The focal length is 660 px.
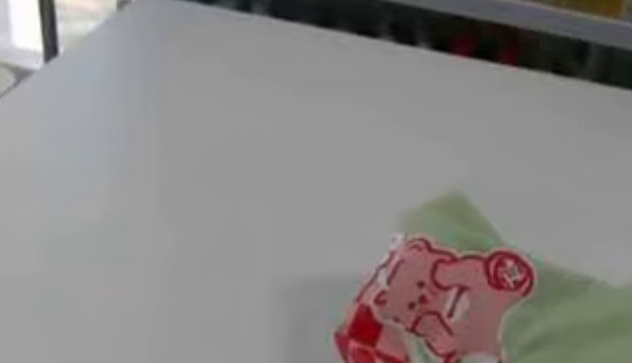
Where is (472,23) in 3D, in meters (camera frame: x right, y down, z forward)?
(0.287, -0.286, 1.222)

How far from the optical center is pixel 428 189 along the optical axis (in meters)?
0.357

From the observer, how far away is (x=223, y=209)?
31.6 centimetres

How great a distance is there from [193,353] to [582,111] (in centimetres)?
36.1

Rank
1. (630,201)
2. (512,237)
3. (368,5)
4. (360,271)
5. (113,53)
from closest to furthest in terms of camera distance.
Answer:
1. (360,271)
2. (512,237)
3. (630,201)
4. (113,53)
5. (368,5)

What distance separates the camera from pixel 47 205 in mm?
300

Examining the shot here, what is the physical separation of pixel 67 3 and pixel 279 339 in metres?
1.696

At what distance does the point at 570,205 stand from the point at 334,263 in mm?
156

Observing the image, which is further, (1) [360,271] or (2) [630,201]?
(2) [630,201]

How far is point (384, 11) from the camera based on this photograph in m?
1.301

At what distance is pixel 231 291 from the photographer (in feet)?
0.880

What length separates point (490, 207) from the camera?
1.150 feet

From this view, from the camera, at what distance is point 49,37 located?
1.048m

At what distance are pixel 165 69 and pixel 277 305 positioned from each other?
0.225 metres

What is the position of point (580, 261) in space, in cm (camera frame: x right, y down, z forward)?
(13.2, 4.0, 32.1)

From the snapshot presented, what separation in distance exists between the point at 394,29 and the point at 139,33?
87.0 cm

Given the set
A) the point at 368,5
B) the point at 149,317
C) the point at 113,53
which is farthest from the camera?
the point at 368,5

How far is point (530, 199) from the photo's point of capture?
1.199 ft

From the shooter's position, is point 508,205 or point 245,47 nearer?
point 508,205

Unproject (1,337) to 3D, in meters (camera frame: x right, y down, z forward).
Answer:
(-0.109, 0.054, 0.231)

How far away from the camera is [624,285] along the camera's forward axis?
0.306 metres

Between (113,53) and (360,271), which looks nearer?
(360,271)
